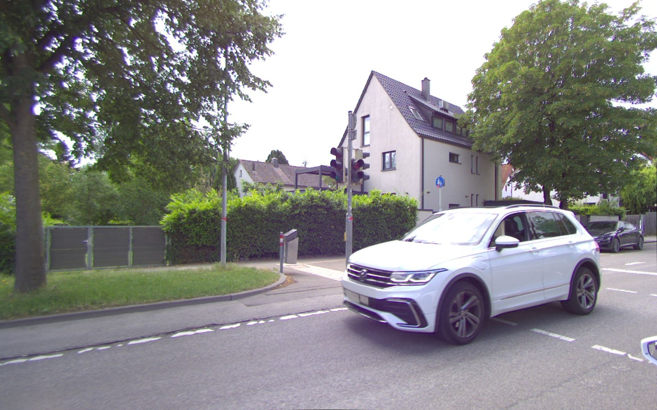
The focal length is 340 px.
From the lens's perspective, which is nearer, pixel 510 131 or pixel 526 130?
pixel 510 131

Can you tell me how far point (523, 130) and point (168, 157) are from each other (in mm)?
21161

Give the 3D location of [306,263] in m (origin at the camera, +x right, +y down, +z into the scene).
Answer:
(-0.77, 1.68, 10.42)

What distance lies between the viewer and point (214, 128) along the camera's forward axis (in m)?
8.32

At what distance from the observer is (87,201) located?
24688 millimetres

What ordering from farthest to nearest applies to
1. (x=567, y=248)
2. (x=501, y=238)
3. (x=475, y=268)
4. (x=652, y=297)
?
(x=652, y=297) > (x=567, y=248) > (x=501, y=238) > (x=475, y=268)

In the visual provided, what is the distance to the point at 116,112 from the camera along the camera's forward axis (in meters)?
7.79

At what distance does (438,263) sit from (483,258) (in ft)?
1.78

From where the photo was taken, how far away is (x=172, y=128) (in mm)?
8552

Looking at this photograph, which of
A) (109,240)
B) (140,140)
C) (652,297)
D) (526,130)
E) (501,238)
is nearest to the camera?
(501,238)

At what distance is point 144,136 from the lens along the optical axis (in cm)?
798

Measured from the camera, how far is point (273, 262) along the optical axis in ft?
35.4

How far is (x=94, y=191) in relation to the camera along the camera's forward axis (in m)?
25.2

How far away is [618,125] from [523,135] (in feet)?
18.1

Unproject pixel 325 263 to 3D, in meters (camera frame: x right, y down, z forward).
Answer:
(-0.16, 1.68, 10.48)

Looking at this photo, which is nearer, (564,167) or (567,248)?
(567,248)

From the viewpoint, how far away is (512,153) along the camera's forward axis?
21.7 metres

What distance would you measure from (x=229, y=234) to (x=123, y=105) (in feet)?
23.3

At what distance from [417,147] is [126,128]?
17.0 metres

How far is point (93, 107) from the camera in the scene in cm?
835

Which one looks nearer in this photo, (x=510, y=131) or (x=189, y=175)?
(x=189, y=175)

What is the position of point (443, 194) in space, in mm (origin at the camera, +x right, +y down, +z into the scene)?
(7498, -806, 22503)

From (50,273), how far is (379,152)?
19.0m
